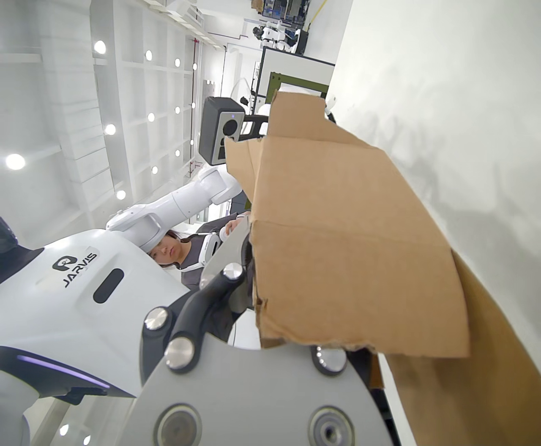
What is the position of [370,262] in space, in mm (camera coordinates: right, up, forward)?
(37, -18, 71)

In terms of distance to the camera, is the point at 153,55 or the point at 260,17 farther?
the point at 153,55

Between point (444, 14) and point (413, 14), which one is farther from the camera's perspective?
point (413, 14)

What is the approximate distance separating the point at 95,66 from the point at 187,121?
2.893m

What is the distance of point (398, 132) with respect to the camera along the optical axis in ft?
0.842

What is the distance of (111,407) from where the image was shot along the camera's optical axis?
3.283 metres

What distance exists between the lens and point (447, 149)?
184 mm

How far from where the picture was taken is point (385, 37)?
0.303 m

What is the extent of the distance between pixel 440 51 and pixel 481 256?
0.722ft

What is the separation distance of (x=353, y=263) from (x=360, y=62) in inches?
18.46

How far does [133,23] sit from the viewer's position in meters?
4.010

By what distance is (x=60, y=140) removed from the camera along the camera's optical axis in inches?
145.55

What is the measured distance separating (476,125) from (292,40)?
4316mm

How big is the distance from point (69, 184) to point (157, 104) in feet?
9.702

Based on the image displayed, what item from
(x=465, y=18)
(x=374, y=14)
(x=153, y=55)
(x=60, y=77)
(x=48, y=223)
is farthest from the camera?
(x=153, y=55)

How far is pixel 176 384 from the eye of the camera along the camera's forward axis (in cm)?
4.9

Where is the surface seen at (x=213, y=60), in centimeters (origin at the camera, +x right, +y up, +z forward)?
(-160.2, 456.0, 578.7)

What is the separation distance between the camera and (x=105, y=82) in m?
4.001

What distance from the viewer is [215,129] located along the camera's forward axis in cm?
19.2

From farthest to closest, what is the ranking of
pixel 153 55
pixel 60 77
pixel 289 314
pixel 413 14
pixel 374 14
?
1. pixel 153 55
2. pixel 60 77
3. pixel 374 14
4. pixel 413 14
5. pixel 289 314

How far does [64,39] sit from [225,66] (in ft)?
12.111

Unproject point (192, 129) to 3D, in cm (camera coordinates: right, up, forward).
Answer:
(-255.1, 286.7, 679.8)

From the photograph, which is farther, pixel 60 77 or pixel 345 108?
pixel 60 77
